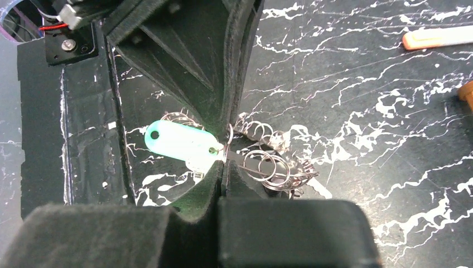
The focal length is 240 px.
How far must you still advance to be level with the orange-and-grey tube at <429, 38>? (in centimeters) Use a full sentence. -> Only counting the approach direction, the orange-and-grey tube at <429, 38> is forward of the fingertip plane by 21.4 centimeters.
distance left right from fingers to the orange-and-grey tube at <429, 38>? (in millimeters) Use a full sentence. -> The TCP must translate sideways to align with the orange-and-grey tube at <429, 38>, by 263 millimeters right.
